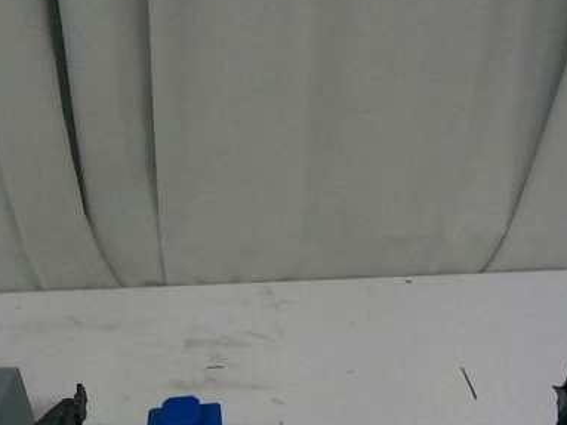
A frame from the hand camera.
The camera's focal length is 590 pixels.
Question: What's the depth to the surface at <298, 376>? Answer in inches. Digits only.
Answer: 19.1

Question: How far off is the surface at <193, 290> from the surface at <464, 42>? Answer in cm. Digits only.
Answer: 34.0

